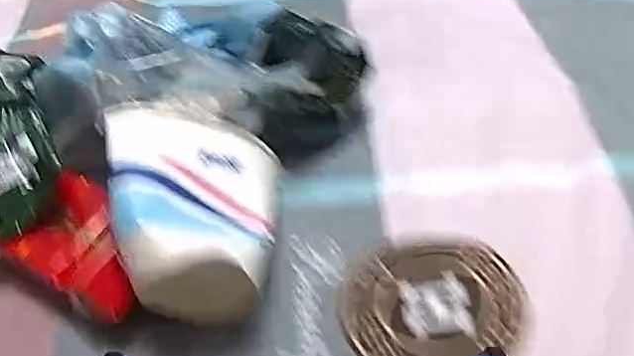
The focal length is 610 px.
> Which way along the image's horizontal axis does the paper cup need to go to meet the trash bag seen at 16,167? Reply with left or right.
Left
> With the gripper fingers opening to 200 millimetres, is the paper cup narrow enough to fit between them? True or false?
True
